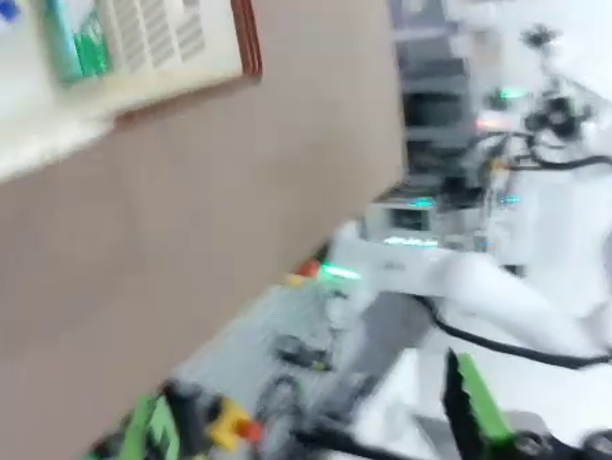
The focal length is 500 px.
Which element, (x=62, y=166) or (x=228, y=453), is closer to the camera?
(x=62, y=166)

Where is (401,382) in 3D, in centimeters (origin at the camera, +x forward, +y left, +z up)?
(145.9, -29.6, -46.3)

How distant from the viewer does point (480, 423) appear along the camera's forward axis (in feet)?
0.341

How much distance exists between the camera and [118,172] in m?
0.503

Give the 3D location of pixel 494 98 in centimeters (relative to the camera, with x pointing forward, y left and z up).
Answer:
(282.2, -115.0, 80.9)

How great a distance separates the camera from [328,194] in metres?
0.901

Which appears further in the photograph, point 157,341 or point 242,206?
point 242,206

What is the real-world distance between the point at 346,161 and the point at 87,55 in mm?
612

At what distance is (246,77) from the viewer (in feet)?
1.187

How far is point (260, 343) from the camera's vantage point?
993mm

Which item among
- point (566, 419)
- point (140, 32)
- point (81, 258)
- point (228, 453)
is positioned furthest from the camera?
point (566, 419)

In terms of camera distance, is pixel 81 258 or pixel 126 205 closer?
pixel 81 258

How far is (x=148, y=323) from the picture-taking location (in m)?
0.557

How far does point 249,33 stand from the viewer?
1.170 ft

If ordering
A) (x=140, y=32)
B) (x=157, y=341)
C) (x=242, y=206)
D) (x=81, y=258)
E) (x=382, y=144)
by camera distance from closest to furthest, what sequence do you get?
(x=140, y=32)
(x=81, y=258)
(x=157, y=341)
(x=242, y=206)
(x=382, y=144)

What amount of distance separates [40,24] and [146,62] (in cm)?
11.4

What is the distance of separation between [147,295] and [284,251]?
0.286 m

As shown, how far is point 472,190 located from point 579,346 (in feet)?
7.629

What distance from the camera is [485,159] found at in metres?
2.819

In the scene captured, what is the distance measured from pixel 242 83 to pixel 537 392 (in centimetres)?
381.7

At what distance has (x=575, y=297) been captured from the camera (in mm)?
3693

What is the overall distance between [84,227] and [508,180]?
10.350ft

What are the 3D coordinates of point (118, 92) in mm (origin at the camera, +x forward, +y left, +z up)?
(433, 174, 131)
